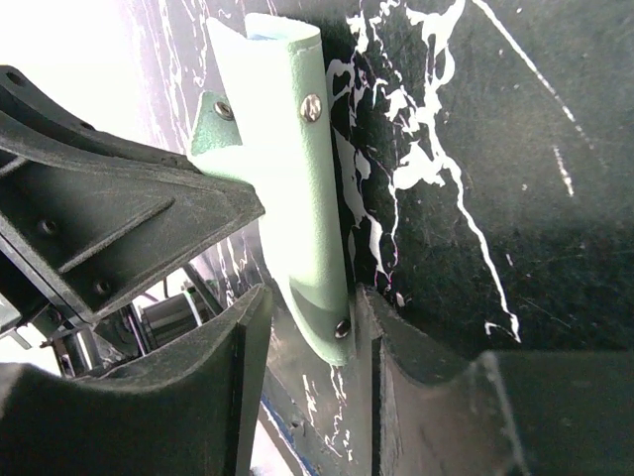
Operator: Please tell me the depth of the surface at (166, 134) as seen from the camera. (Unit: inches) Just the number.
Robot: 14.6
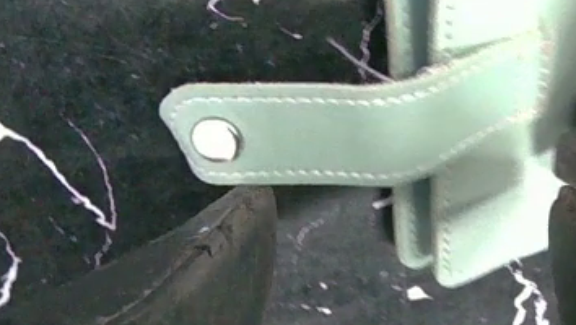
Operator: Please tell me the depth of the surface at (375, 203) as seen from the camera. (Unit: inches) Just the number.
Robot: 6.6
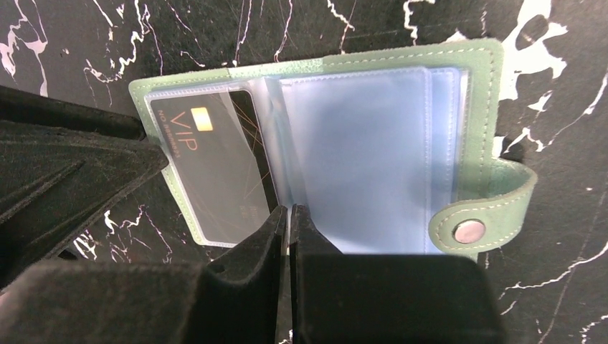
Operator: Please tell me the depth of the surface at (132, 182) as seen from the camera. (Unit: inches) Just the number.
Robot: 5.7
